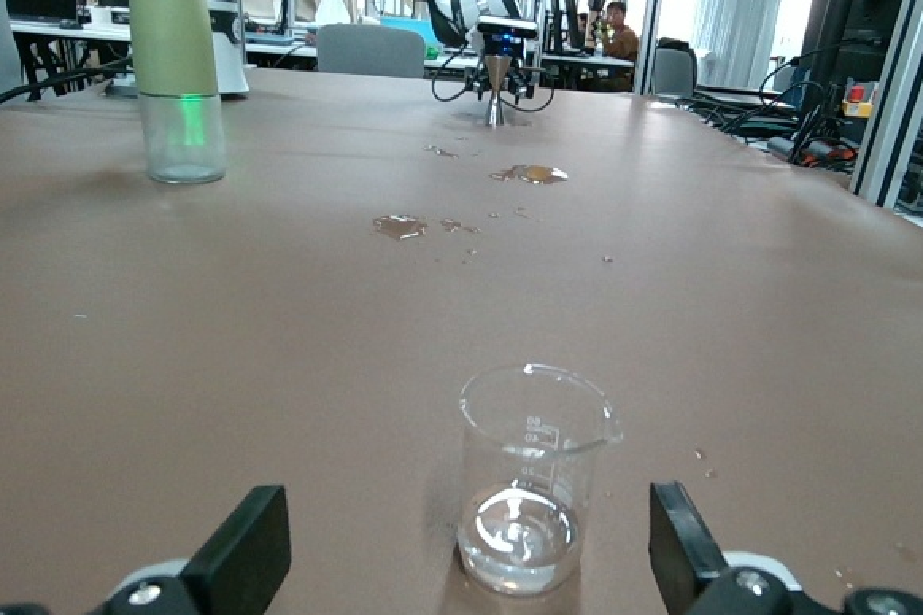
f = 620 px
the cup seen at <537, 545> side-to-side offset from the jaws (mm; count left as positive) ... -20
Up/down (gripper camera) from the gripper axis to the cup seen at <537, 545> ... down
